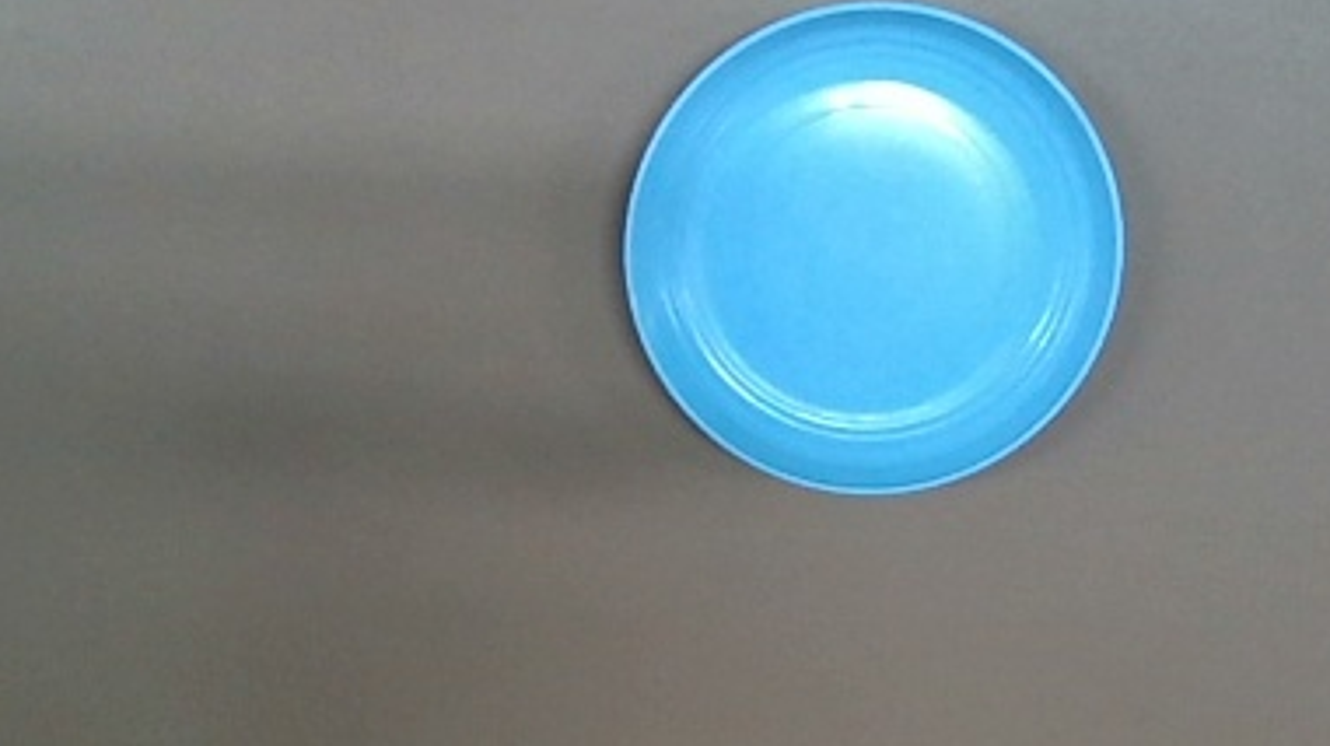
<question>Which side of the frame, right or left, holds the blue plate at (873, 208)? Format: JSON</question>
<answer>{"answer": "right"}</answer>
<question>To get the blue plate at (873, 208) centred in the shot as soon as possible, should the camera turn left or right? Format: JSON</question>
<answer>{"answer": "right"}</answer>
